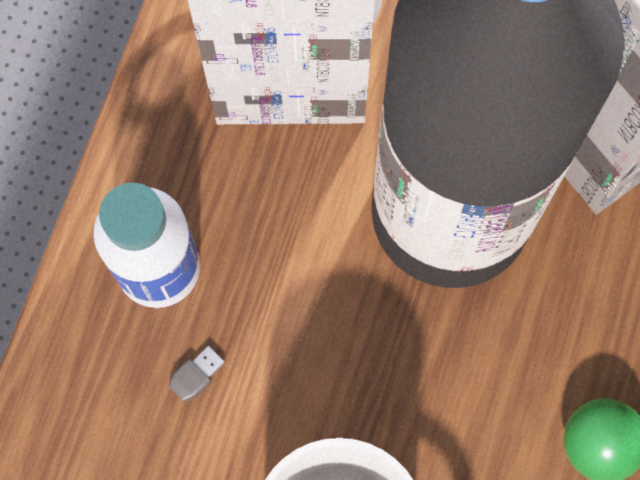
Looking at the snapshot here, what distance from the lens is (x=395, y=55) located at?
499 mm

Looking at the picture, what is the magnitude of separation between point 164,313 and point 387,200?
14.9cm

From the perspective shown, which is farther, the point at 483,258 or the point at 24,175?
the point at 24,175

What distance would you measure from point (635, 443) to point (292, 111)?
0.250m

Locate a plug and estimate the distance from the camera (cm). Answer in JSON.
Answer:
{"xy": [195, 375], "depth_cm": 69.5}

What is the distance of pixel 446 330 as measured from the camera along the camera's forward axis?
0.709 m

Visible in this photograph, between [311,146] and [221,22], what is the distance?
0.143 meters

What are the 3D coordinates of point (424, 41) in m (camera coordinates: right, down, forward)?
(0.038, -0.072, 0.482)

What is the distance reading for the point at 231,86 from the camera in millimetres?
685

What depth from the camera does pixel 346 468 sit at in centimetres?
68.7

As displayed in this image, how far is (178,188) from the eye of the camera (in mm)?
731

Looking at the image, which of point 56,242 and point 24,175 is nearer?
point 56,242

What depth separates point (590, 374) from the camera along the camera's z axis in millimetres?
703

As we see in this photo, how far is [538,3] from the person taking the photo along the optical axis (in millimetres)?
439

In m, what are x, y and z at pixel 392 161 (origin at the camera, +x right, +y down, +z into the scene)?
(0.032, -0.035, 0.584)

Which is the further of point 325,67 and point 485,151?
point 325,67

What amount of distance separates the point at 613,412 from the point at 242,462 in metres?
0.191

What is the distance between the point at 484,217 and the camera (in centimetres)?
58.2
